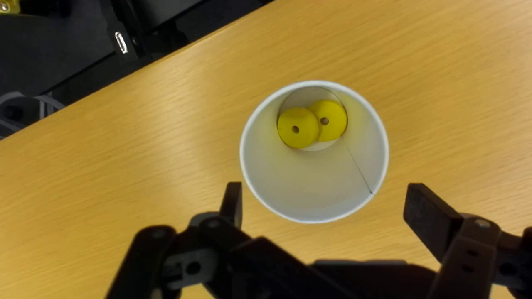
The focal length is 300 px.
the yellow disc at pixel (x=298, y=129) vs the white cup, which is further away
The yellow disc is more distant.
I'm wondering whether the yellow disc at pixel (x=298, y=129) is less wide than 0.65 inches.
no
